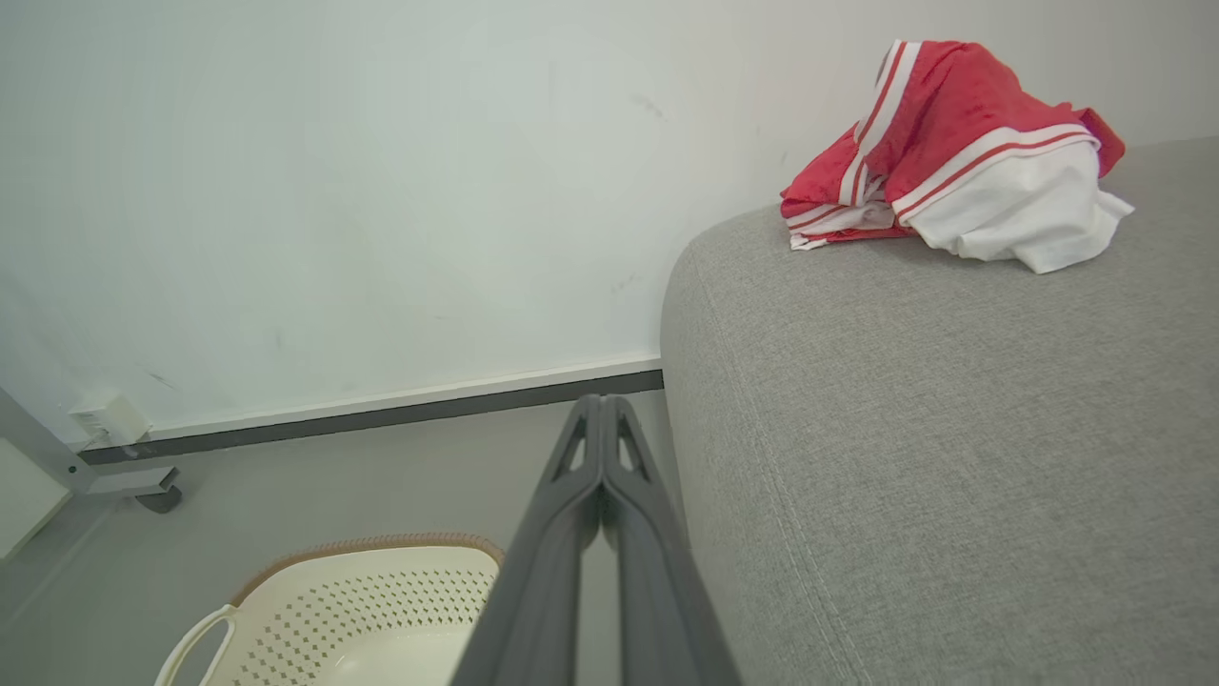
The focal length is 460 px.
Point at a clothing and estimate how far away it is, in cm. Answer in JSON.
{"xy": [942, 162], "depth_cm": 27.6}
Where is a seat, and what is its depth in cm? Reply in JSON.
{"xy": [933, 458], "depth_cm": 20.4}
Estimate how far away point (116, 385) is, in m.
0.827
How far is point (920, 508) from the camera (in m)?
0.193
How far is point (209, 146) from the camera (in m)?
0.577
